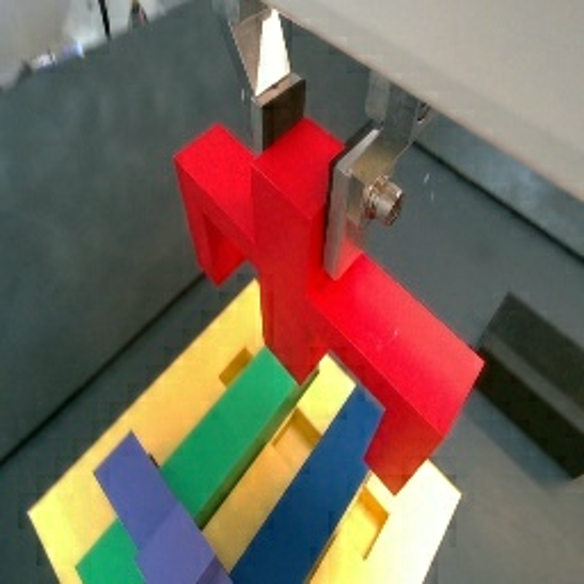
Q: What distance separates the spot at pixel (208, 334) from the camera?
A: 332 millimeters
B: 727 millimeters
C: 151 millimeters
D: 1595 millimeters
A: A
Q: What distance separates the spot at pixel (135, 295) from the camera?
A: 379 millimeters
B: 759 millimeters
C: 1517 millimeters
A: A
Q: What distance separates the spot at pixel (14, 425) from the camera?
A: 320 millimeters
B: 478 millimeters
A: A
